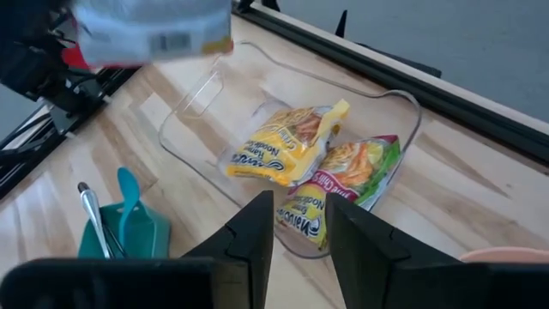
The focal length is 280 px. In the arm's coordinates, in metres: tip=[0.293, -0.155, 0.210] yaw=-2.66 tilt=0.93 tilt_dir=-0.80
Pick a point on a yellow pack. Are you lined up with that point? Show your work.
Yellow pack: at (280, 154)
Spot straight below the gripper: (358, 271)
Offset right in the image ≈ -0.056 m
Offset up in the image ≈ 0.107 m
Image right, in the arm's axes = (cos(yaw), sin(yaw)) = (cos(-2.66), sin(-2.66)) = (-0.886, -0.463)
Image up, in the arm's axes = (-sin(yaw), cos(yaw)) = (0.463, -0.886)
Move = offset right * image right + offset up * image up = -0.056 * (-0.886, -0.463) + 0.107 * (0.463, -0.886) = (0.099, -0.069) m
Goal = tip + move = (0.293, -0.155) + (0.099, -0.069) = (0.392, -0.224) m
Distance to move = sqrt(0.099^2 + (-0.069)^2) = 0.121 m
Lined up (within 0.02 m)? 0.121 >= 0.02, so no
